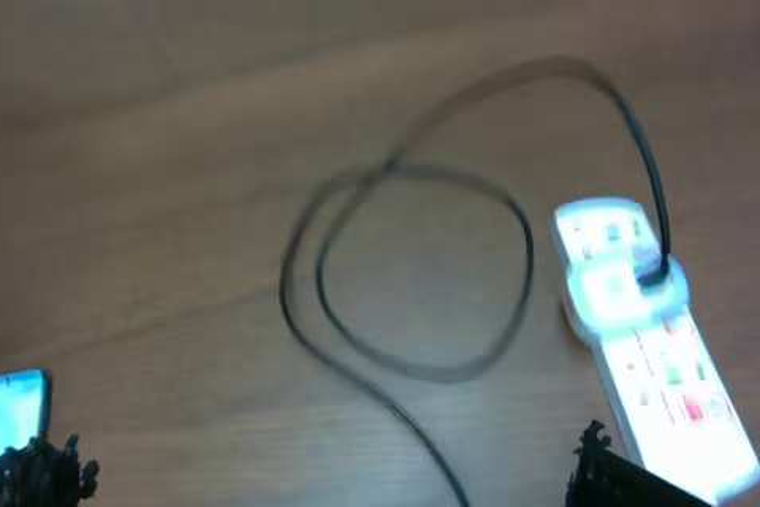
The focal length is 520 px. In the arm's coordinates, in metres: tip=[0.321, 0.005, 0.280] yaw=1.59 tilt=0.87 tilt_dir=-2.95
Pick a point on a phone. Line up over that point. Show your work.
Phone: at (8, 403)
Where the gripper would land: (406, 504)
Offset right in the image ≈ -0.338 m
Offset up in the image ≈ 0.077 m
Image right, in the arm's axes = (cos(yaw), sin(yaw)) = (cos(1.59), sin(1.59)) = (-0.019, 1.000)
Image up, in the arm's axes = (-sin(yaw), cos(yaw)) = (-1.000, -0.019)
Move = offset right * image right + offset up * image up = -0.338 * (-0.019, 1.000) + 0.077 * (-1.000, -0.019) = (-0.071, -0.339) m
New position = tip + move = (0.321, 0.005) + (-0.071, -0.339) = (0.250, -0.334) m
Length of the move = sqrt((-0.071)^2 + (-0.339)^2) = 0.346 m
Lined up to begin with (within 0.02 m)? 0.346 >= 0.02, so no
